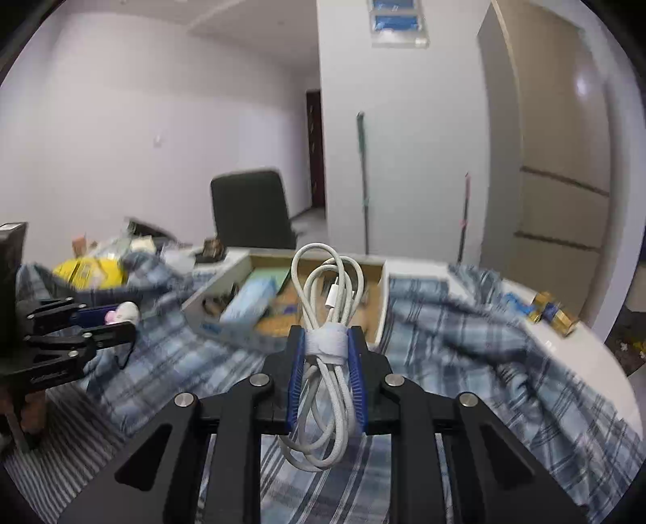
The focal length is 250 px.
The distance between the lens and the point at [447, 153] is 1096 millimetres.
From the lens, the point at [470, 180] is about 1104 millimetres away.
Between the point at [519, 216] and the point at [175, 175], the one that lies farther from the camera is the point at [175, 175].
The scene depth at the point at [237, 133] is 2290 millimetres.
From where the picture was taken, the point at [280, 317] is about 292 millimetres away.
The camera is separated from the point at [313, 128] by 3711 millimetres.
The point at [447, 153] and the point at [519, 216] are 585 millimetres apart.
